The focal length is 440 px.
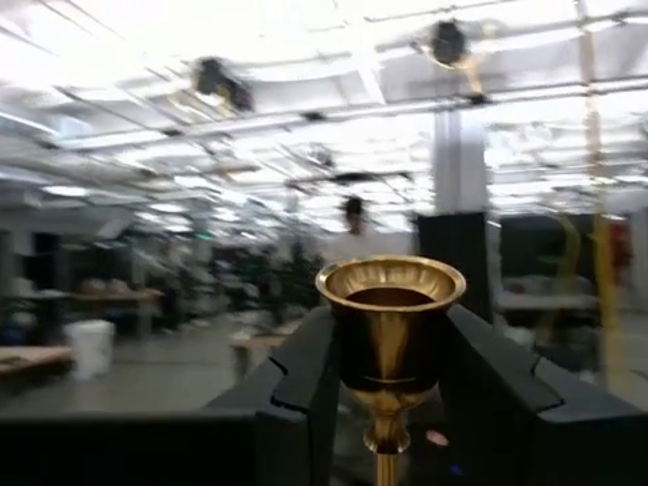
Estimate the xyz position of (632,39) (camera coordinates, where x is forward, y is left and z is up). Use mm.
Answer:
(3468, -2555, 1684)

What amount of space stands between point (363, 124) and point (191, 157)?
2.15m

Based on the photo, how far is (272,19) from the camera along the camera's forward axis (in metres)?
3.39

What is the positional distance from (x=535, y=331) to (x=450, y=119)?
271.1 cm

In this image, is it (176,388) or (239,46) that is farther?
(176,388)

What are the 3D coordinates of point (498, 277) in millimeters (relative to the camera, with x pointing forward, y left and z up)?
(2564, -1050, -206)

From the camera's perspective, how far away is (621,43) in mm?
3517

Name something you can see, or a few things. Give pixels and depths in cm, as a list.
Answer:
- gold cup [390,293]: 10.4 cm

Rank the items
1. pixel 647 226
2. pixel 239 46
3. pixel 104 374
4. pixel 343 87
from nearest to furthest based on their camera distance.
pixel 239 46
pixel 343 87
pixel 104 374
pixel 647 226

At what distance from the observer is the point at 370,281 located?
0.10m

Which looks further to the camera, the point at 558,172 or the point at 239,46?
the point at 558,172

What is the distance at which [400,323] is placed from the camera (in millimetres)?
84

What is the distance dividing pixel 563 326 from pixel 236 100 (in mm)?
3401

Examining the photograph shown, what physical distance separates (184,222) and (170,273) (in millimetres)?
766

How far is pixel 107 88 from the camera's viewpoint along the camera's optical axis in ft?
13.40

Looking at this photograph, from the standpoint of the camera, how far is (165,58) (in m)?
3.77

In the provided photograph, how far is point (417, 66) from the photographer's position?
3875 millimetres

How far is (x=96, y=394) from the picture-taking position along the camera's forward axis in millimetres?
4195
